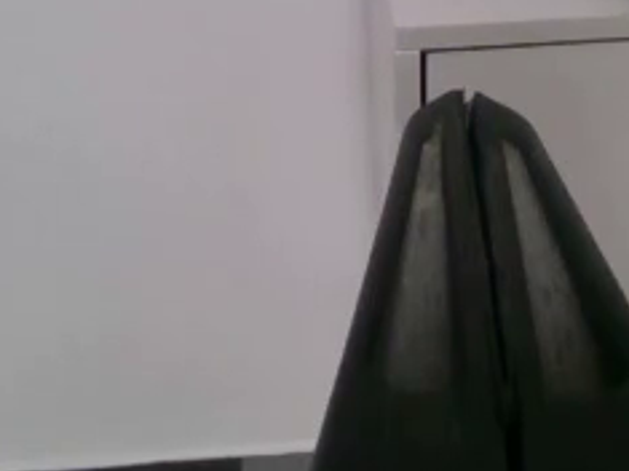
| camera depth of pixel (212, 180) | 65 cm |
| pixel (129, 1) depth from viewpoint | 55 cm |
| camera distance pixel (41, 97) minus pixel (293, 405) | -23 cm |
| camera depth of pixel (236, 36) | 57 cm |
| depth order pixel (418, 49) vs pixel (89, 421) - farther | Pixel (89, 421) |
